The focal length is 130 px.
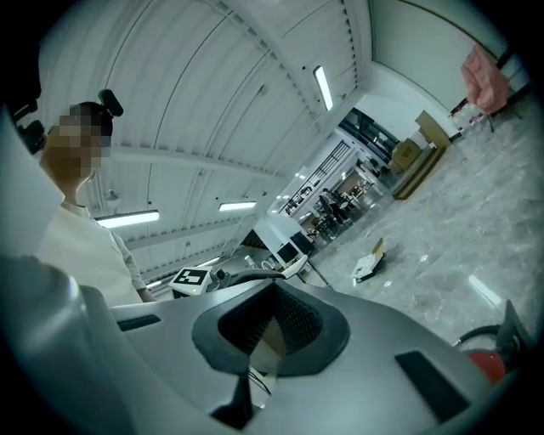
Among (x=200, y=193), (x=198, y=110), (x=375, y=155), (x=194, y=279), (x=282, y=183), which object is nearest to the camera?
(x=194, y=279)

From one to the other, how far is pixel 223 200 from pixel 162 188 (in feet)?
4.81

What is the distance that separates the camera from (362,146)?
5823mm

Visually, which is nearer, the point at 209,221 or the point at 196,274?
the point at 196,274

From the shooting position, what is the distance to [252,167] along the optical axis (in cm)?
274.2

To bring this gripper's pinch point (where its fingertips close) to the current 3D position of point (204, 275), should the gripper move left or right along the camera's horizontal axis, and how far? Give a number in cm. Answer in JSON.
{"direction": "left", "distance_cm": 11.6}

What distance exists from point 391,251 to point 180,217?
3.73m

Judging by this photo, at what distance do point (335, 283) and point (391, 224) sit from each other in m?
1.52

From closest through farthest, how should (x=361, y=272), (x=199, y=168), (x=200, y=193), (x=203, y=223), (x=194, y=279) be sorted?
(x=194, y=279) → (x=361, y=272) → (x=199, y=168) → (x=200, y=193) → (x=203, y=223)

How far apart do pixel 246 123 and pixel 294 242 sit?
3871mm

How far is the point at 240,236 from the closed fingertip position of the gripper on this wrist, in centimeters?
498.9

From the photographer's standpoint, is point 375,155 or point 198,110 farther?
point 375,155

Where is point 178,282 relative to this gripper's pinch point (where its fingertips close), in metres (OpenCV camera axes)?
(-0.153, 0.058, 0.070)

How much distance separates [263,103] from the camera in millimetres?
1644

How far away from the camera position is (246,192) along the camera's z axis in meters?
3.37

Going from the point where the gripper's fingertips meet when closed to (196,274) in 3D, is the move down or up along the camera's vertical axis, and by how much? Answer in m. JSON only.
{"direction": "down", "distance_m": 0.052}

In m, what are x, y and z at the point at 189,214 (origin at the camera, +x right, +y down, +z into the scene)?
(-1.817, -0.053, 2.501)

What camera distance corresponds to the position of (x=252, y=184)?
325.4 centimetres

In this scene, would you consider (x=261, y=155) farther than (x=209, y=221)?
No

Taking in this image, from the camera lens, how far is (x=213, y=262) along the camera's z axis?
464.8 cm

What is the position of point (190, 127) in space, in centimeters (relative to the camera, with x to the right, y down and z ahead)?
(-105.2, -114.9, 128.2)

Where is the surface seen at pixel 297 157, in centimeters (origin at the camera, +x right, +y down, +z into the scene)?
(69.6, -174.6, 356.6)

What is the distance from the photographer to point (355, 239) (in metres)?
3.01

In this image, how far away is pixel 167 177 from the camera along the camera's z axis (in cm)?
157.9

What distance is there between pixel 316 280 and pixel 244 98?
3694mm

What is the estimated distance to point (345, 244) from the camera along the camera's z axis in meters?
3.34

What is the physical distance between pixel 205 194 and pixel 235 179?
714 mm
